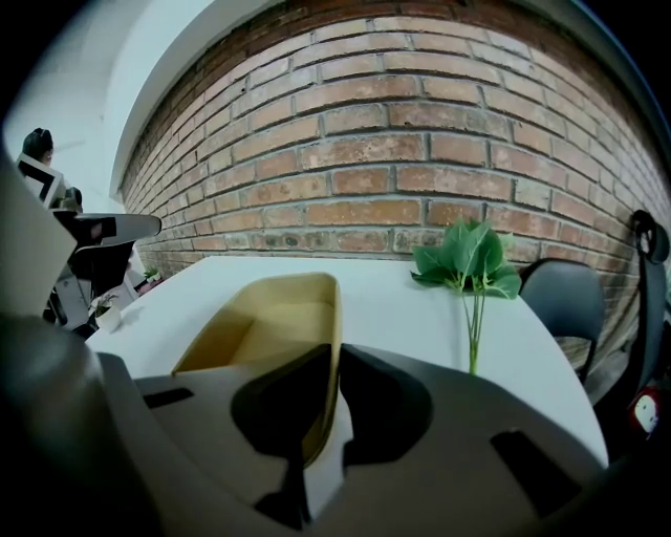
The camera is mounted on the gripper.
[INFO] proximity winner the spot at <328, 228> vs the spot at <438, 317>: The spot at <438, 317>
